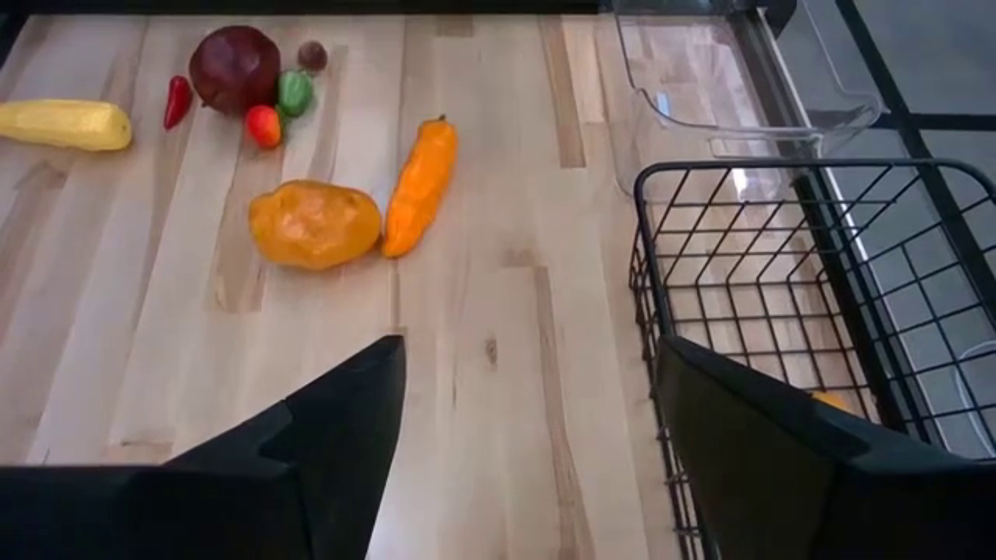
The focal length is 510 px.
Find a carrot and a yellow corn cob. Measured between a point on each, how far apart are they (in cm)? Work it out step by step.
Carrot: pixel (419, 184), depth ≈ 39.5 cm
Yellow corn cob: pixel (63, 126), depth ≈ 40.3 cm
Gap in the image plane ≈ 29.5 cm
Depth gap = 40.3 - 39.5 = 0.8 cm
Straight-line distance = √(gap in the image plane² + depth gap²) = √(29.5² + 0.8²) = 29.5 cm
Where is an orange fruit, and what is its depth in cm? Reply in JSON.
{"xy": [313, 223], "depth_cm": 35.1}
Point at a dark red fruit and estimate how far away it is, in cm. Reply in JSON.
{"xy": [235, 69], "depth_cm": 41.3}
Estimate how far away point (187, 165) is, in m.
0.431
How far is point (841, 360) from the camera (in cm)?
37.5
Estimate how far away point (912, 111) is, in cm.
161.3
